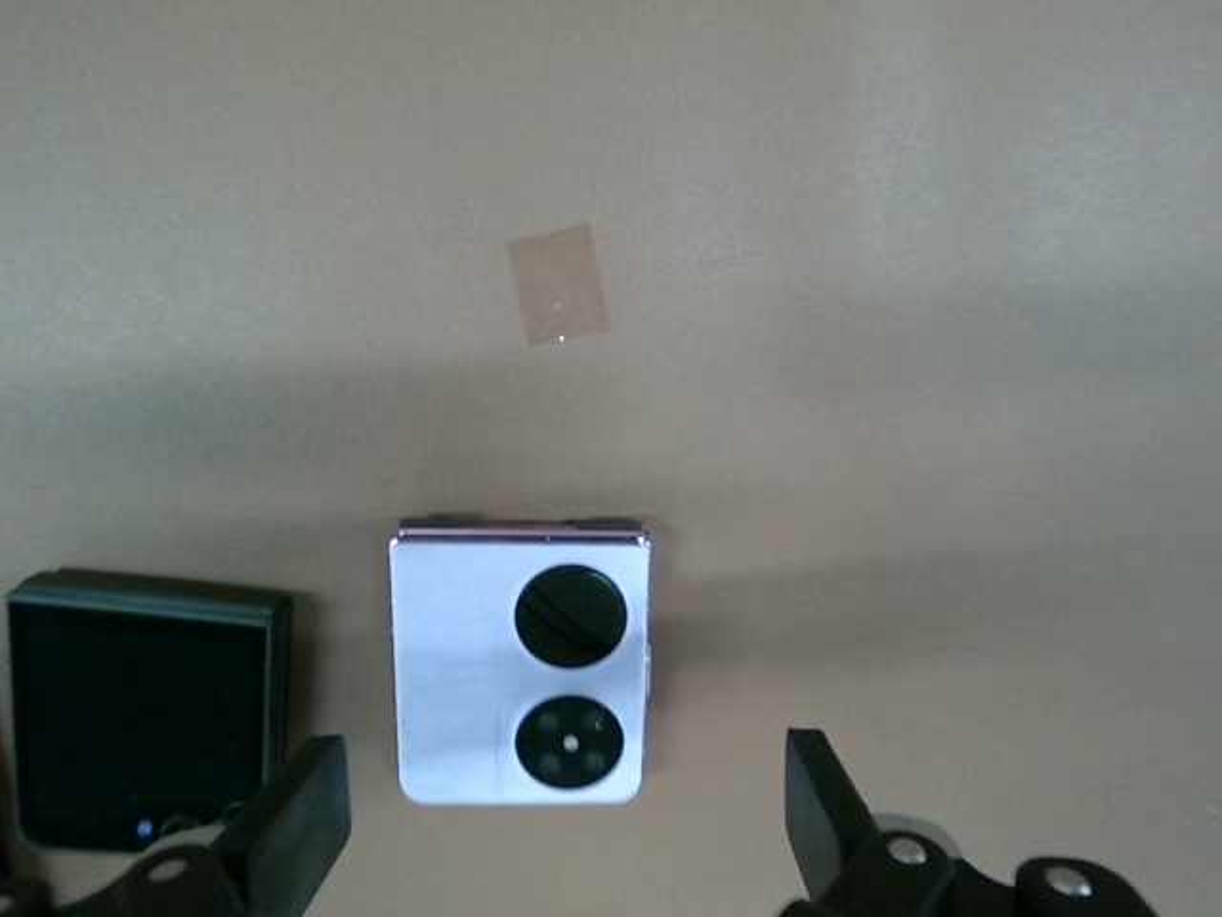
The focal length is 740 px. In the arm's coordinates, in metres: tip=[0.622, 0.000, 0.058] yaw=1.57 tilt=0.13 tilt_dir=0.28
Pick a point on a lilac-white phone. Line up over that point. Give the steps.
Lilac-white phone: at (520, 661)
Spot straight below the gripper: (574, 646)
Offset right in the picture: about -0.016 m
Offset up in the picture: about -0.005 m
Picture right, in the arm's axes = (cos(yaw), sin(yaw)) = (cos(1.57), sin(1.57)) = (0.001, 1.000)
Picture up, in the arm's axes = (-sin(yaw), cos(yaw)) = (-1.000, 0.001)
Move = offset right * picture right + offset up * picture up = -0.016 * (0.001, 1.000) + (-0.005) * (-1.000, 0.001) = (0.005, -0.016) m
Target = tip + move = (0.622, 0.000) + (0.005, -0.016) = (0.627, -0.016) m
Distance to move = sqrt(0.005^2 + (-0.016)^2) = 0.017 m
Lined up to begin with (within 0.02 m)? 0.017 < 0.02, so yes
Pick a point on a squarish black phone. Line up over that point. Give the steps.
Squarish black phone: at (146, 703)
Spot straight below the gripper: (574, 646)
Offset right in the picture: about -0.126 m
Offset up in the picture: about -0.015 m
Picture right, in the arm's axes = (cos(yaw), sin(yaw)) = (cos(1.57), sin(1.57)) = (0.001, 1.000)
Picture up, in the arm's axes = (-sin(yaw), cos(yaw)) = (-1.000, 0.001)
Move = offset right * picture right + offset up * picture up = -0.126 * (0.001, 1.000) + (-0.015) * (-1.000, 0.001) = (0.015, -0.126) m
Target = tip + move = (0.622, 0.000) + (0.015, -0.126) = (0.637, -0.126) m
Distance to move = sqrt(0.015^2 + (-0.126)^2) = 0.127 m
Lined up to begin with (within 0.02 m)? 0.127 >= 0.02, so no
